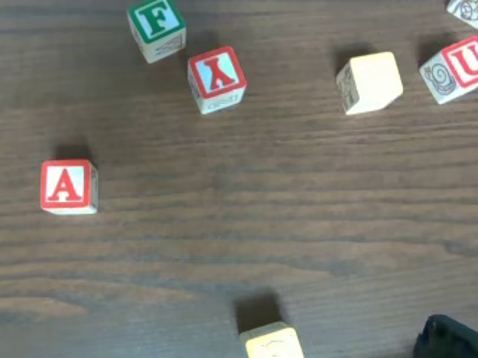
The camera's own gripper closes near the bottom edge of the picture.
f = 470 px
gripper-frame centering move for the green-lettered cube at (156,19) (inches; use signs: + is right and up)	(-0.8, 1.1)
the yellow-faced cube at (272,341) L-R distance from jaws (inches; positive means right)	2.0
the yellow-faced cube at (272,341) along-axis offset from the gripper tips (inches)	5.2
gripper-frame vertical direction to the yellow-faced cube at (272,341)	down
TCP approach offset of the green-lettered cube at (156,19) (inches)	10.0
